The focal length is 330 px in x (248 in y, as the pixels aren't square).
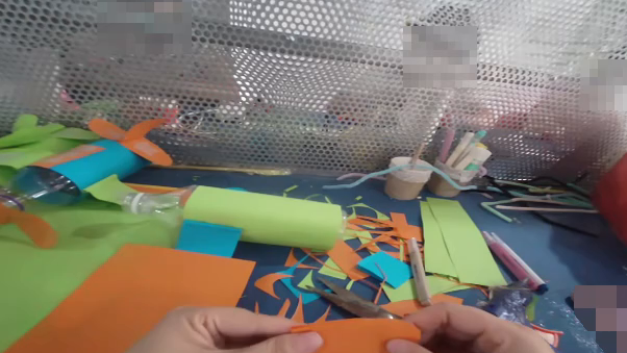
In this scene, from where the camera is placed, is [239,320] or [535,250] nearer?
[239,320]

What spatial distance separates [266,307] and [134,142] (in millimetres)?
361

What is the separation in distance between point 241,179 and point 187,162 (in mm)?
113

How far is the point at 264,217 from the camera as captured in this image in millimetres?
342

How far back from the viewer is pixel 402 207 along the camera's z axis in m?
0.488

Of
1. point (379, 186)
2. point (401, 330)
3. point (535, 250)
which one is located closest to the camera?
point (401, 330)

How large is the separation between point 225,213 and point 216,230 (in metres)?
0.024

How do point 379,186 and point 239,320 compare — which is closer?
point 239,320

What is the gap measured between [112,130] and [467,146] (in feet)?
1.651

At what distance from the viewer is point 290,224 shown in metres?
0.341

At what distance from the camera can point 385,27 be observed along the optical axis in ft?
6.330

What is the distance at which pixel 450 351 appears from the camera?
0.614 feet

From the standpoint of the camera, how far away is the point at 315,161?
583 millimetres

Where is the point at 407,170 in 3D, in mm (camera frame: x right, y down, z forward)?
(141, -10, 475)

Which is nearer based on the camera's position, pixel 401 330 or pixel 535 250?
pixel 401 330

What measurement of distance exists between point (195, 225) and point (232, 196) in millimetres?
52

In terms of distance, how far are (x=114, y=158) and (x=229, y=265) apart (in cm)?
26.3

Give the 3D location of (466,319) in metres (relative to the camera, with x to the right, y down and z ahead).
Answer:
(0.085, 0.106, 0.165)

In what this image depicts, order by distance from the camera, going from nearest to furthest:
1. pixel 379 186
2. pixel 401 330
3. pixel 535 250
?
pixel 401 330 < pixel 535 250 < pixel 379 186

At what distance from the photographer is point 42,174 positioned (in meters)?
0.395

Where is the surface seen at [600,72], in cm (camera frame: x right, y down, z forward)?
(128.2, -61.3, 139.3)

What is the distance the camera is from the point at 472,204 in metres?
0.516

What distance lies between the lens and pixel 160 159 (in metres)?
0.501
